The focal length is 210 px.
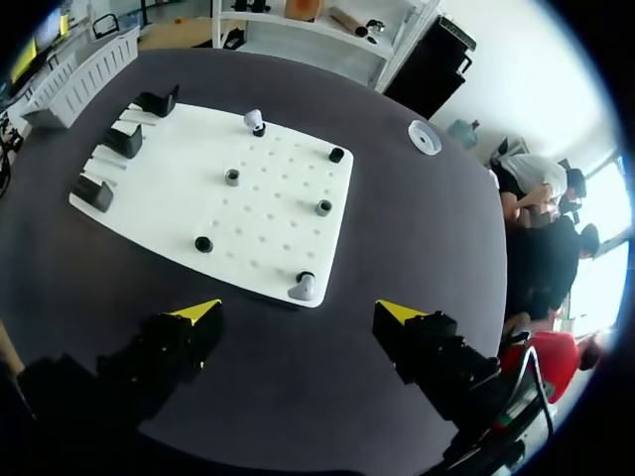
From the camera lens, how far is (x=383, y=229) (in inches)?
7.85

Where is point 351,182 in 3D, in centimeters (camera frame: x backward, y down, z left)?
(-20.6, -4.9, -4.7)

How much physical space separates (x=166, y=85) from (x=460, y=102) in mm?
2033

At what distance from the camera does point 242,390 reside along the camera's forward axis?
12.8 centimetres

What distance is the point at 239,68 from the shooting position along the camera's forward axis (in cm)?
22.8

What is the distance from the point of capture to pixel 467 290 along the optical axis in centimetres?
21.2

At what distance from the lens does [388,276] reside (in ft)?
0.61

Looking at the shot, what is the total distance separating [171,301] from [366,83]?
1728 mm

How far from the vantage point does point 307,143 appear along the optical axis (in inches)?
7.91

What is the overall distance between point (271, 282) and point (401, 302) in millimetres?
127

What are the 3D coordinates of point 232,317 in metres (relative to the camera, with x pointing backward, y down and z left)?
(-0.144, 0.066, 0.055)

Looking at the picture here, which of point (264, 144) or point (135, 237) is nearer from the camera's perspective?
point (135, 237)

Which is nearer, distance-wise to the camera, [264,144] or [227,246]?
[227,246]

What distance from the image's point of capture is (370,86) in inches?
49.09

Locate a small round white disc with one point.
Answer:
[426,137]

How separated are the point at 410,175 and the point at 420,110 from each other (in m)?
1.42

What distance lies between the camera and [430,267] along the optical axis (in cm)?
20.3

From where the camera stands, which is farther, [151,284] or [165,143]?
[165,143]
